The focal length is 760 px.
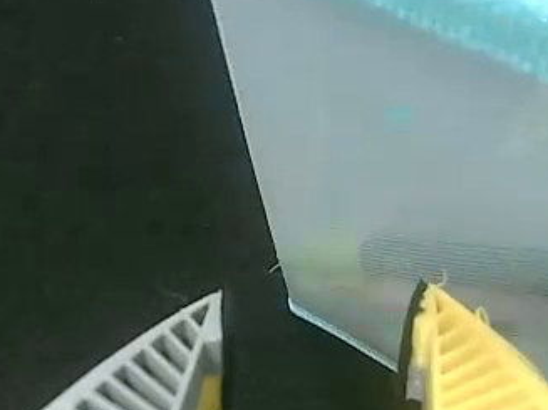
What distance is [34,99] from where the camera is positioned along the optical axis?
38.0cm

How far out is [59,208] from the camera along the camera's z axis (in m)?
0.333

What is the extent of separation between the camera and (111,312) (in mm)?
299

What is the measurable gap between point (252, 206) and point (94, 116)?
0.095 meters

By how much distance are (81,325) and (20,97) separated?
0.141 metres

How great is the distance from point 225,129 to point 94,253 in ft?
0.316

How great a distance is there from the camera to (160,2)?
0.449 metres

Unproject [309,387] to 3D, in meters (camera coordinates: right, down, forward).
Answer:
(0.013, 0.068, 0.281)

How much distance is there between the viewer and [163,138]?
369 mm

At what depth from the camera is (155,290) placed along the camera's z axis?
30.7 centimetres

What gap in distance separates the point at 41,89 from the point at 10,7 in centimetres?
7.7

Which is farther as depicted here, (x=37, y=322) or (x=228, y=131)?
(x=228, y=131)

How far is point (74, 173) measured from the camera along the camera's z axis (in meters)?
0.348

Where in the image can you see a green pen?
[532,270]

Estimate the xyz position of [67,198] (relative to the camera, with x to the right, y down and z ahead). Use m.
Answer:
(-0.090, -0.003, 0.337)

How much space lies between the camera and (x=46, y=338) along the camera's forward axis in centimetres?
28.8
